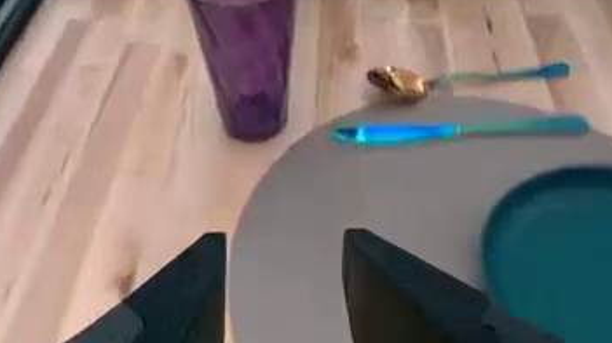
* **the spot at pixel 180,141 camera range (cm):** 53.6
* **camera-to-spot at pixel 417,174 distance (cm):** 51.0
* **line length the spot at pixel 4,180 to the spot at pixel 180,141 (cm):** 17.2
* **3D distance between the spot at pixel 108,65 and the spot at pixel 438,127 (cm):** 36.0
* **estimated depth of the spot at pixel 108,65 (cm):** 61.5
